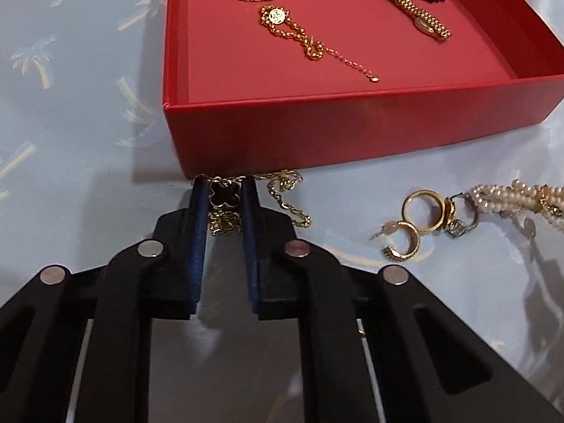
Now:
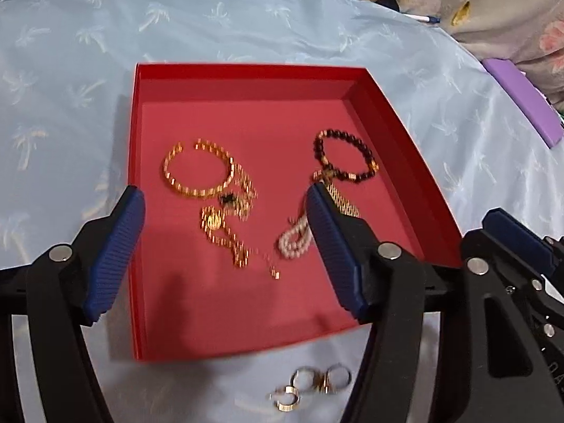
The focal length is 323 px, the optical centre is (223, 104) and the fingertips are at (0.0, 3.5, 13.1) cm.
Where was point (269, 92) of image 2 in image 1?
out of view
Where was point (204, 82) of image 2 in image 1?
out of view
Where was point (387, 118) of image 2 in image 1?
out of view
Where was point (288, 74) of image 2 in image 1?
out of view
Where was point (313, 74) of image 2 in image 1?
out of view
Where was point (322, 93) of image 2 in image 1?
out of view
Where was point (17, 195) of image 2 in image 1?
[46, 26]
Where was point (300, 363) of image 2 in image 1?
[411, 187]
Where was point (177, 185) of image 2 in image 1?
out of view
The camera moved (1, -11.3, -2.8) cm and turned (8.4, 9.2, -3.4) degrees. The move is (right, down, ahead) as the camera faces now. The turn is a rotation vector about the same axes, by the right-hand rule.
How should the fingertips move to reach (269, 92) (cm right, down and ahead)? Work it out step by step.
Match in image 1: out of view, so can't triangulate
Depth by eye ≈ 33.2 cm
Right of the camera = (x - centre x) × depth / focal length = (269 - 223) × 33.2 / 323 = 4.7 cm
Down from the camera = (y - centre y) × depth / focal length = (92 - 104) × 33.2 / 323 = -1.2 cm
From the fingertips = (right, down, depth) - fingertips = (4.7, -1.2, 33.2) - (0.0, 3.5, 13.1) = (4.7, -4.7, 20.1) cm
Is that point where the fingertips would close? no
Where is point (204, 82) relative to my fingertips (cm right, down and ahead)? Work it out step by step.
Match in image 1: out of view, so can't triangulate
Depth by eye ≈ 31.1 cm
Right of the camera = (x - centre x) × depth / focal length = (204 - 223) × 31.1 / 323 = -1.8 cm
Down from the camera = (y - centre y) × depth / focal length = (82 - 104) × 31.1 / 323 = -2.1 cm
From the fingertips = (right, down, depth) - fingertips = (-1.8, -2.1, 31.1) - (0.0, 3.5, 13.1) = (-1.8, -5.6, 18.0) cm
Is that point where the fingertips would close? no
